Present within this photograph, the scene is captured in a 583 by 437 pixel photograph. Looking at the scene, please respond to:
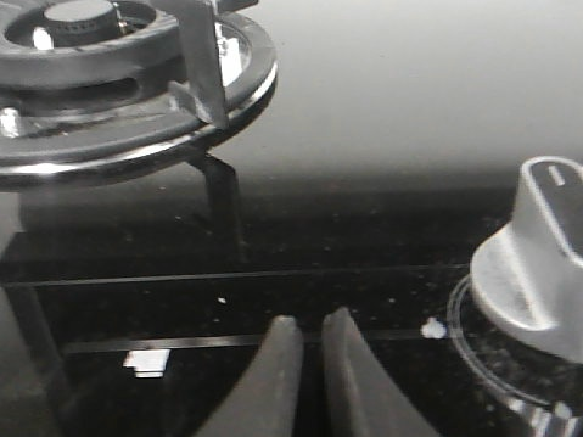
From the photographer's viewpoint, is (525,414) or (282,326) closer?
(282,326)

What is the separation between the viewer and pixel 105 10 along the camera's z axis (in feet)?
0.953

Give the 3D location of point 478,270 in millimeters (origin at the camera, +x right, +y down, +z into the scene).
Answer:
(49, 14, 157)

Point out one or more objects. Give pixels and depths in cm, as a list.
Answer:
- silver knob (564, 258): 12.9 cm

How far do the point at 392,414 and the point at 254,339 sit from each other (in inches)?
3.41

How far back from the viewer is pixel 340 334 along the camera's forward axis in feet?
0.343

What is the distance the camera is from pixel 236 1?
34.4 centimetres

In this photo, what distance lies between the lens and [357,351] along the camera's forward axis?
9.9cm

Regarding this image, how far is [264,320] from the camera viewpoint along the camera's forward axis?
17.0cm

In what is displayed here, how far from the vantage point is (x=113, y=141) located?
9.36 inches

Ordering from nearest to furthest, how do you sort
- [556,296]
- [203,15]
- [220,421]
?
[220,421], [556,296], [203,15]

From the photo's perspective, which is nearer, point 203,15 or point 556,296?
point 556,296

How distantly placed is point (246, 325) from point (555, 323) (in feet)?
0.262

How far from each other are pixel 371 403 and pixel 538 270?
2.96 inches

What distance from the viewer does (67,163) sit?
0.236m

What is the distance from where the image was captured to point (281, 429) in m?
0.076

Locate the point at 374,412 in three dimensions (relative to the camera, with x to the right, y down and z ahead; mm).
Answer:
(11, 26, 81)

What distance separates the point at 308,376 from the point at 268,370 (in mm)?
63
